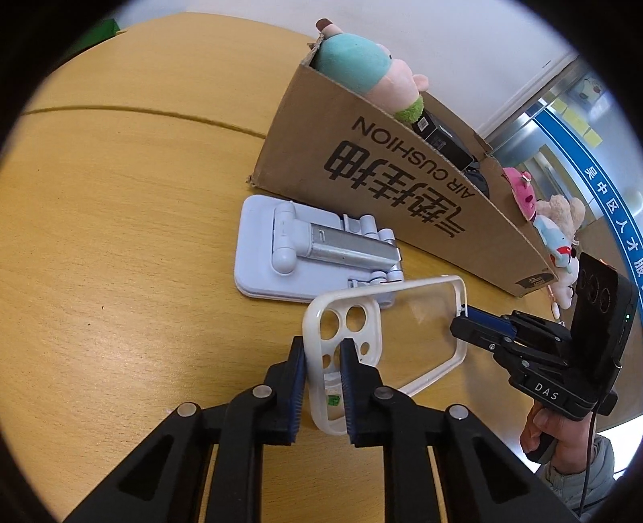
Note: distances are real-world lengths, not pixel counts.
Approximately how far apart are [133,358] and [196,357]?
32 mm

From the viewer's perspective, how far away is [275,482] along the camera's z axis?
0.088m

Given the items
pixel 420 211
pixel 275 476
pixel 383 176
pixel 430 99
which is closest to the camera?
pixel 275 476

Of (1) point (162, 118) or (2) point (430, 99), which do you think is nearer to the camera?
(1) point (162, 118)

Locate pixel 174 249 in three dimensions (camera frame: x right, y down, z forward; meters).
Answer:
(-0.078, -0.015, 0.111)

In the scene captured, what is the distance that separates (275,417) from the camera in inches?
2.58

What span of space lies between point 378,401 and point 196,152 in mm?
179

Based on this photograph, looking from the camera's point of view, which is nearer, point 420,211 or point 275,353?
point 275,353

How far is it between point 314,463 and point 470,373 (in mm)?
155

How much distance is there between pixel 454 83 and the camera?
61.2 centimetres

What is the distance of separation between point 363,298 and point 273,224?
0.209ft

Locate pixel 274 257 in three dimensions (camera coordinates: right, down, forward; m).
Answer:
(-0.025, -0.010, 0.121)

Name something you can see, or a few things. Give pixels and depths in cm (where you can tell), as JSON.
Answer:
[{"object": "folded white phone stand", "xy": [310, 254], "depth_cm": 12.8}, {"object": "clear phone case", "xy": [386, 330]}, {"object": "wooden table", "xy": [121, 241], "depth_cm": 9.7}]

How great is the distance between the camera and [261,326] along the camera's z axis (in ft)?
0.387

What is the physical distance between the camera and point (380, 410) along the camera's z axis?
0.068m

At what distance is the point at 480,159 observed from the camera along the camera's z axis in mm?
417

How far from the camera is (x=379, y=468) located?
4.41 inches

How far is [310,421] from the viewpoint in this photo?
110mm
